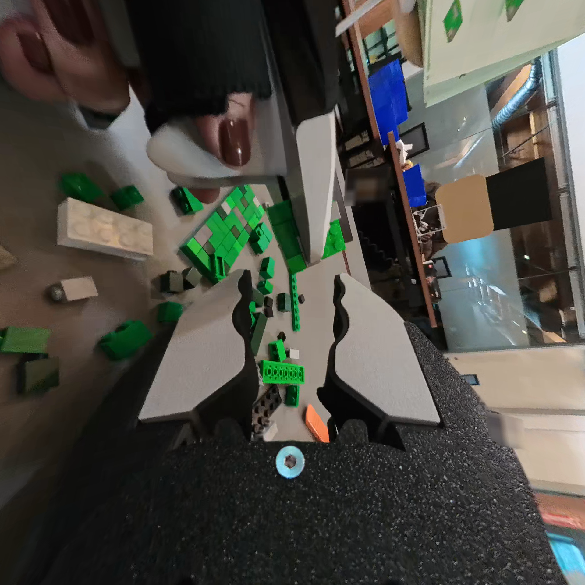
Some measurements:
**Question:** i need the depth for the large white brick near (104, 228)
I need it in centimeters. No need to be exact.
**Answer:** I'd estimate 10 cm.

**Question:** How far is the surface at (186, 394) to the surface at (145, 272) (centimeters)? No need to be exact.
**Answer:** The distance is about 8 cm.

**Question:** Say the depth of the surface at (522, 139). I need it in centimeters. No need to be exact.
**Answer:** Around 294 cm.

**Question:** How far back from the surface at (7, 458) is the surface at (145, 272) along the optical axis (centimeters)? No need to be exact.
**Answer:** About 5 cm further away.

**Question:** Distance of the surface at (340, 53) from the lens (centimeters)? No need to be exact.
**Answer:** The depth is 148 cm.

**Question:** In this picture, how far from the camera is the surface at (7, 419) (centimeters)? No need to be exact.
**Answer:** Its depth is about 8 cm.

